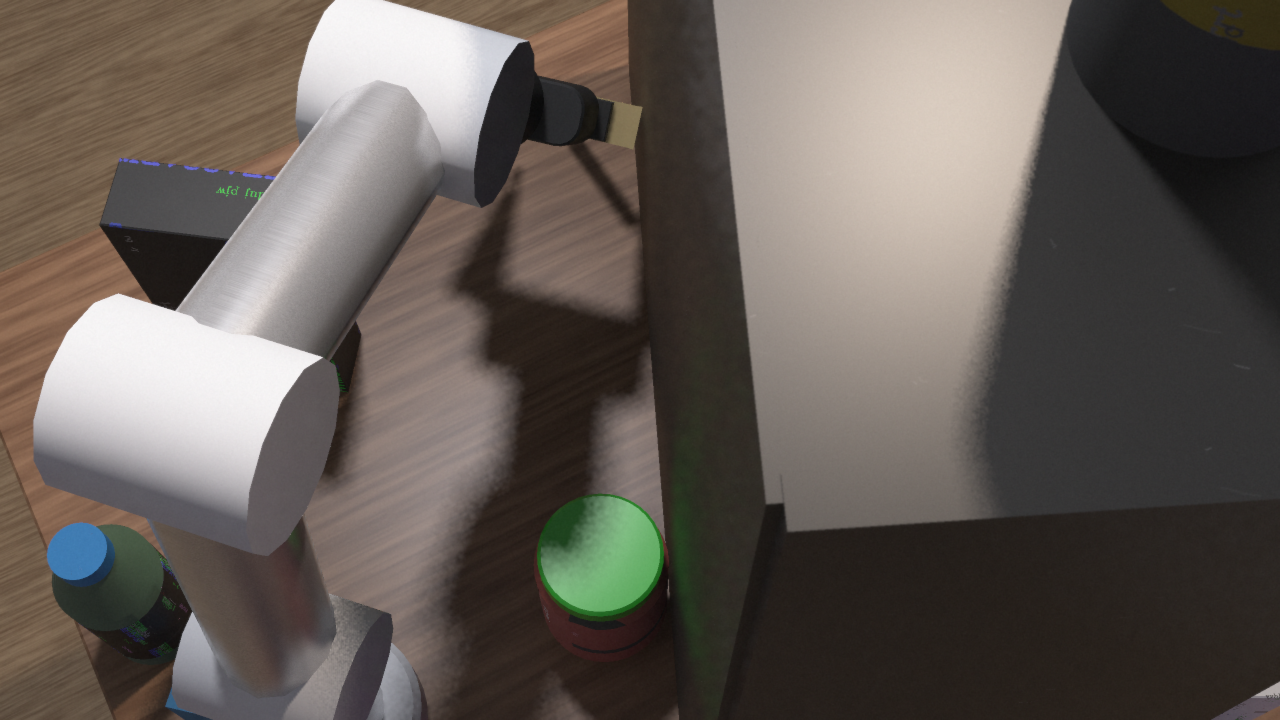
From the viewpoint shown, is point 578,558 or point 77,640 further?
point 77,640

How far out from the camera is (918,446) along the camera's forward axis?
1.018 feet

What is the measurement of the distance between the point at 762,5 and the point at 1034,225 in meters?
0.079

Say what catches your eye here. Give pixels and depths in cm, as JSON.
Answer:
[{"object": "bottle", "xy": [119, 590], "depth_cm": 80.8}]

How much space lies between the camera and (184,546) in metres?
0.577

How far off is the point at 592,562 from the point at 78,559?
10.25 inches

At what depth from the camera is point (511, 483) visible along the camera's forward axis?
37.35 inches

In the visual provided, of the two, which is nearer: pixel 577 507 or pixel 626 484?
pixel 577 507

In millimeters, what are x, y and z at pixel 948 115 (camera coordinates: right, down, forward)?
(67, -53, 341)

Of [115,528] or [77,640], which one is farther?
[77,640]

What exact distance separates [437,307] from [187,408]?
48.1 cm

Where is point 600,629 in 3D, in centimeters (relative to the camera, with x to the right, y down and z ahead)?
(-2.1, 14.3, 82.8)

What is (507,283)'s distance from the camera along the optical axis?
1002 mm

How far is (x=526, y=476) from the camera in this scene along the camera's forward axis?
950 mm

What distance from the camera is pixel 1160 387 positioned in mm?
315

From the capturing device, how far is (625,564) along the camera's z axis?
0.821 metres

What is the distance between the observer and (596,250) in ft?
3.318

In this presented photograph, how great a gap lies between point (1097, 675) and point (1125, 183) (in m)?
0.183
